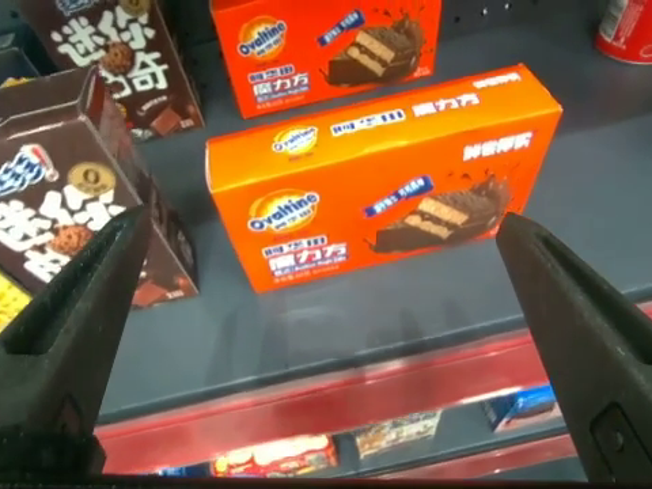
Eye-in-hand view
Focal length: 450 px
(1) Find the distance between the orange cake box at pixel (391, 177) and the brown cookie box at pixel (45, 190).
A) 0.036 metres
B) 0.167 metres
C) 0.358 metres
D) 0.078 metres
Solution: B) 0.167 metres
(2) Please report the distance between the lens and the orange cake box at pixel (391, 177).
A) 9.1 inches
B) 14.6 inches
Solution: A) 9.1 inches
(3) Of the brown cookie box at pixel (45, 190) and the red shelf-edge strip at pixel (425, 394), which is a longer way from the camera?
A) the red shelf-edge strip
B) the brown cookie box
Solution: A) the red shelf-edge strip
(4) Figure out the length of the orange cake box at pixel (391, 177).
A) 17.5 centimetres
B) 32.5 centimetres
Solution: A) 17.5 centimetres
